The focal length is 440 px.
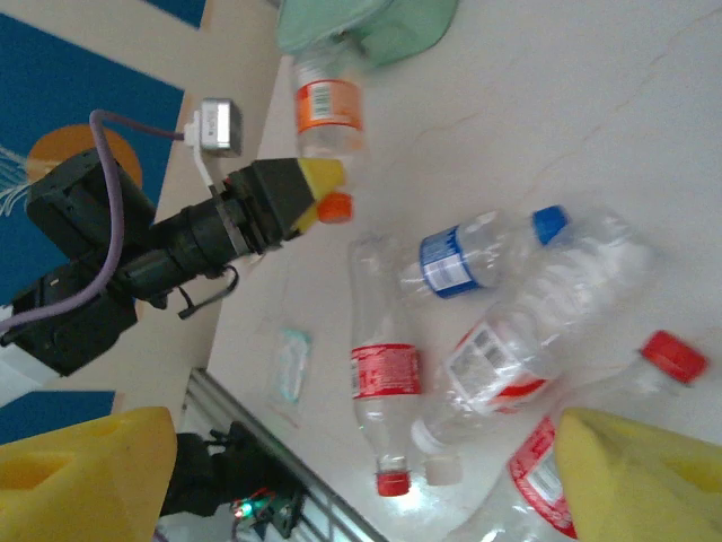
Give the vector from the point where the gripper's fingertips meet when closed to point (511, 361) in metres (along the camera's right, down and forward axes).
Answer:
(0.100, 0.027, 0.199)

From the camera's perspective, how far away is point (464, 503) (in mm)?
365

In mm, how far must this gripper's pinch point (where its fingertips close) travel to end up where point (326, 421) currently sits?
448

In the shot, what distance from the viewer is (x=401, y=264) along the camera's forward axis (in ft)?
1.305

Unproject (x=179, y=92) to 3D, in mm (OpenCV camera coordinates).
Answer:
(-309, -309, 761)

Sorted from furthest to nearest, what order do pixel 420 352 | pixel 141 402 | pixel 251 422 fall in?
pixel 141 402
pixel 251 422
pixel 420 352

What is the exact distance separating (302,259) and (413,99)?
0.255m

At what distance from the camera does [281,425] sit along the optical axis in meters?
0.589

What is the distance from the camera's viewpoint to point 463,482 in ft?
1.213

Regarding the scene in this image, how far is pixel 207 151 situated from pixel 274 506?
1.422ft

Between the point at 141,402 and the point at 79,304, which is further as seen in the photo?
the point at 141,402

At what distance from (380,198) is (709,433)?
36.4 cm

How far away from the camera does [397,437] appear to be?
39.4cm

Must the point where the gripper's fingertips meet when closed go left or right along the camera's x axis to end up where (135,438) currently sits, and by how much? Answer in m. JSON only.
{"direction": "left", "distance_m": 0.041}

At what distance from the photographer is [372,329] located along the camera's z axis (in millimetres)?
412

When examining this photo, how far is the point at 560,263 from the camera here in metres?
0.287

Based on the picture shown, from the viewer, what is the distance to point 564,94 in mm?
364

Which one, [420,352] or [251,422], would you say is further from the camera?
[251,422]

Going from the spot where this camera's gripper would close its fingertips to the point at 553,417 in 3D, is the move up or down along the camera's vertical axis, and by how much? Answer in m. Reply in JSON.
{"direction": "down", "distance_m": 0.058}

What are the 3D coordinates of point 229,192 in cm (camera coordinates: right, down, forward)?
(-10.0, -6.1, 34.4)

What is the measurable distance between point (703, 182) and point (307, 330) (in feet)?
1.434

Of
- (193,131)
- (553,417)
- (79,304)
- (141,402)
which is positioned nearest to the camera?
(553,417)

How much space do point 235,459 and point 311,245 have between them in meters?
0.294

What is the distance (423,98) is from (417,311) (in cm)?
23.7

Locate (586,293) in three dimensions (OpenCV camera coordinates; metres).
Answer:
(0.138, 0.013, 0.267)

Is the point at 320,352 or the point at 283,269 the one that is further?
the point at 283,269

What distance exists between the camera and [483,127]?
422 millimetres
